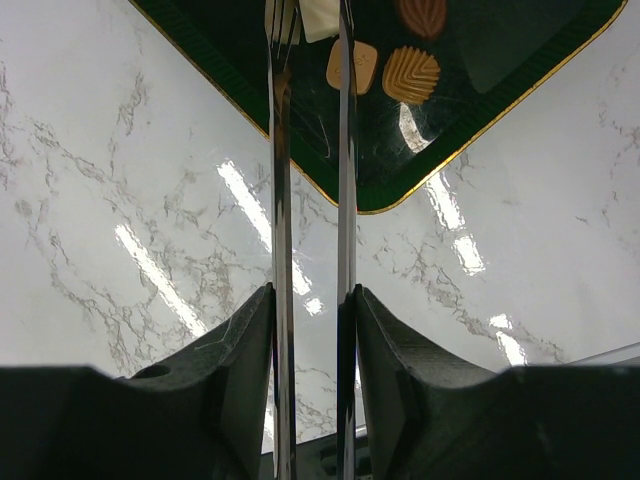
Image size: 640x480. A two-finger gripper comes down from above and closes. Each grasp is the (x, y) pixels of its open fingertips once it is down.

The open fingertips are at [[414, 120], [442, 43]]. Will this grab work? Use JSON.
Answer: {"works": true}

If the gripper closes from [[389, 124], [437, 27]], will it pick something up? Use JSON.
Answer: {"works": true}

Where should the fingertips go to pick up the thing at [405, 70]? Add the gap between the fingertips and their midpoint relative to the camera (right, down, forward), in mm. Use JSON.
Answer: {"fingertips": [[404, 122], [411, 25]], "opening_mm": 50, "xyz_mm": [49, -91, 214]}

